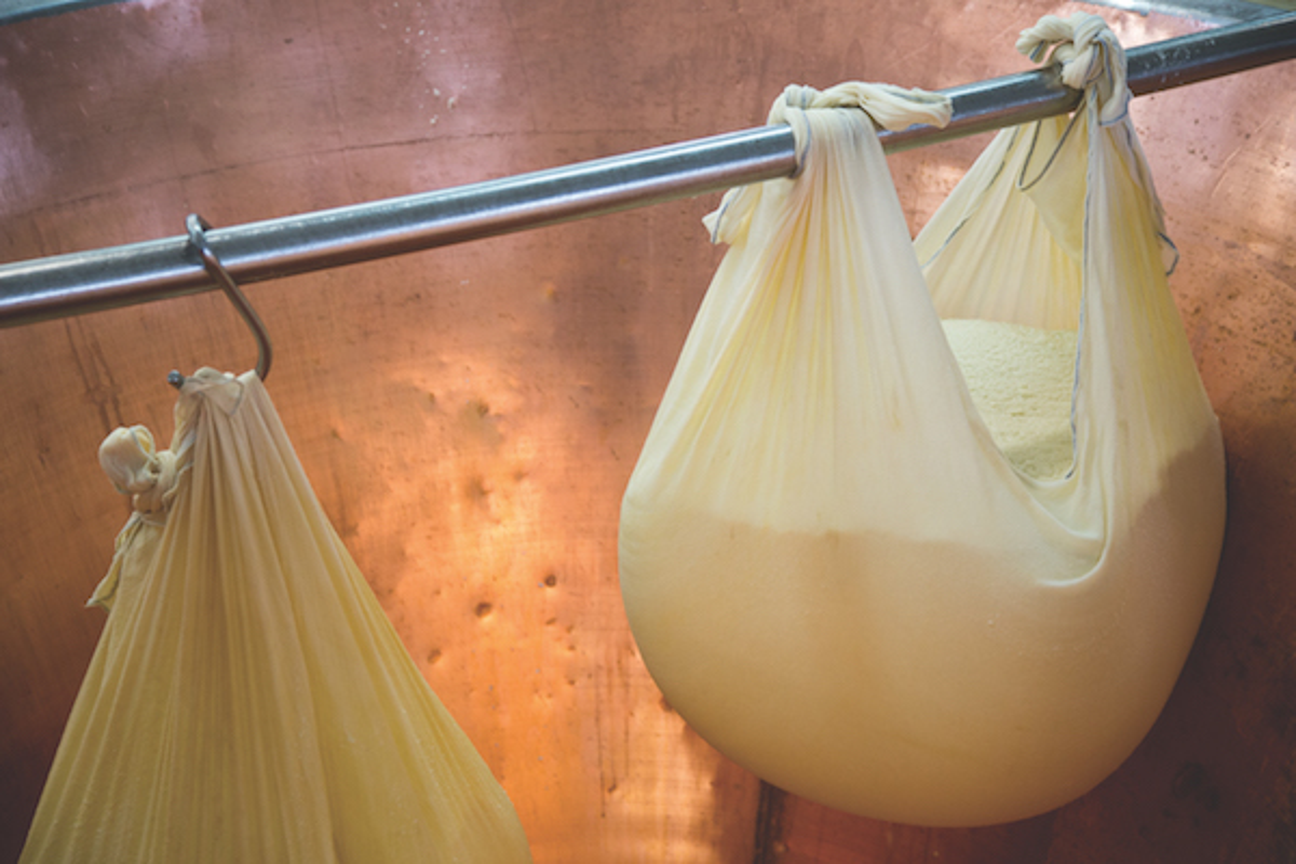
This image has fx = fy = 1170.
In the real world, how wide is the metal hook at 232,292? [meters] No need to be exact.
Somewhere near 0.07m.
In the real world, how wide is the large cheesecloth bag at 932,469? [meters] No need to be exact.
Somewhere near 0.48m.
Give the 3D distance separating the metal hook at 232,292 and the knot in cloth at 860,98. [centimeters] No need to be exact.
49cm
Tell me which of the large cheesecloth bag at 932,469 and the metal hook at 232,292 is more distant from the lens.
The large cheesecloth bag is farther.
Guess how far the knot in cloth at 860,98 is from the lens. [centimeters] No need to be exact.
Around 91cm.
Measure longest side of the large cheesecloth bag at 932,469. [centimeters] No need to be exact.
68cm end to end.
